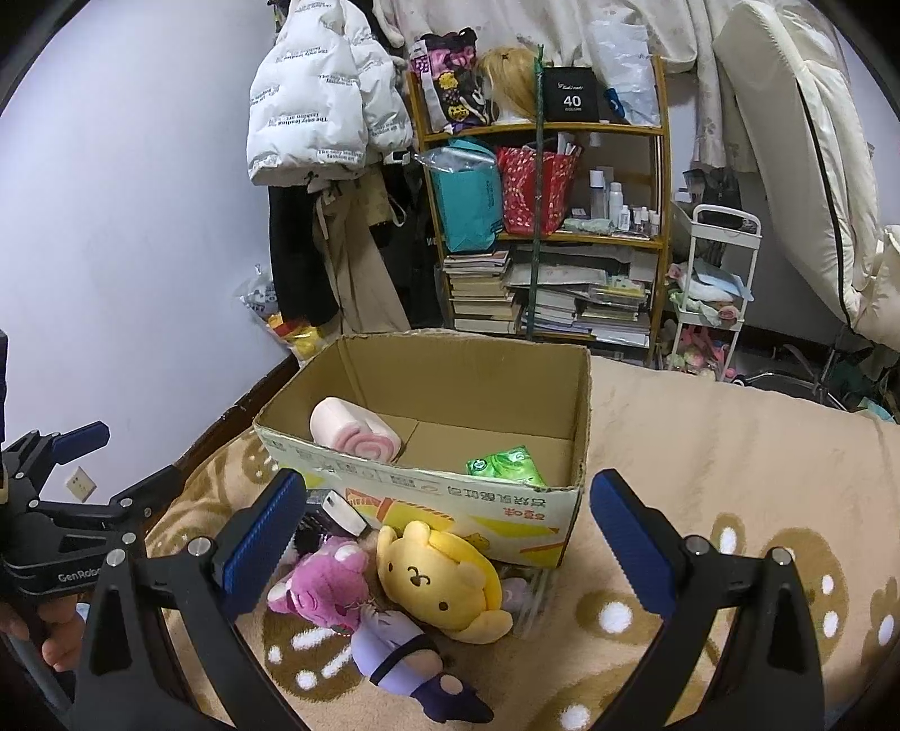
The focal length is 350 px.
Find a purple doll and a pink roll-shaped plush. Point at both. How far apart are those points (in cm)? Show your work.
Purple doll: pixel (405, 658), depth ~ 14.6 cm
Pink roll-shaped plush: pixel (358, 433), depth ~ 28.8 cm
Gap in the image plane ~ 12.1 cm
Depth gap = 28.8 - 14.6 = 14.2 cm
Distance = sqrt(gap in the image plane**2 + depth gap**2) = sqrt(12.1**2 + 14.2**2) = 18.7 cm
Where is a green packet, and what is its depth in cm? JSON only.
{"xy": [507, 467], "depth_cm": 27.1}
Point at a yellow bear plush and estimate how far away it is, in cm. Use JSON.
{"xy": [439, 580], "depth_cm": 18.8}
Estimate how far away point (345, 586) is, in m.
0.171
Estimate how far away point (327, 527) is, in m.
0.250
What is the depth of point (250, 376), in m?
1.134
